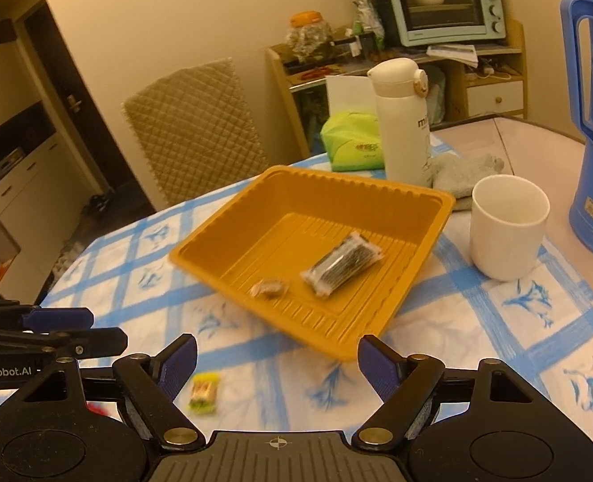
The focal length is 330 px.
**Question:** What's the depth of the point at (432, 42) in this frame?
(1) 23.0 in
(2) 35.3 in
(3) 15.0 in
(4) 9.7 in
**Answer:** 2

**Question:** does the point at (387, 136) sit further than 30 in away from the lens
(1) No
(2) Yes
**Answer:** 1

**Question:** Taking depth into account, what's the distance between the point at (67, 155) and the point at (54, 213)?
(1) 51.7 in
(2) 26.5 in
(3) 196.8 in
(4) 100.9 in
**Answer:** 2

**Question:** The point at (8, 349) is how far from the camera?
(1) 8.5 in
(2) 4.3 in
**Answer:** 2

**Question:** Which of these is closer to the viewer: the point at (561, 272) or the point at (272, 182)?
(1) the point at (272, 182)
(2) the point at (561, 272)
**Answer:** 2

**Question:** Is it more than 60 in from the camera to the point at (54, 213)?
(1) No
(2) Yes
**Answer:** 2

